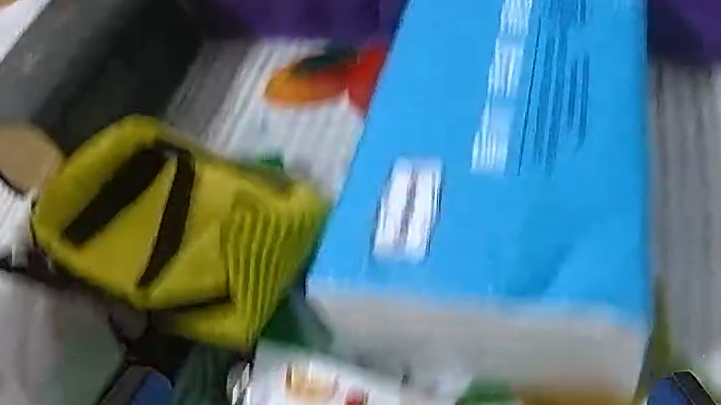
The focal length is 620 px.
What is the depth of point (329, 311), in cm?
16.6
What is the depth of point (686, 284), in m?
0.19
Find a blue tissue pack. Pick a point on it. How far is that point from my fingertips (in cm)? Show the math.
Where the fingertips would meet: at (415, 374), depth ≈ 12.9 cm
Blue tissue pack: at (489, 239), depth ≈ 15.1 cm
Ahead = object depth − fingertip depth = 15.1 − 12.9 = 2.2 cm
Right of the fingertips ≈ 1.8 cm
Down from the fingertips ≈ -2.8 cm
Distance = √(ahead² + right² + down²) = √(2.2² + 1.8² + (-2.8)²) = 4.0 cm
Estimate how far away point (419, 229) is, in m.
0.16
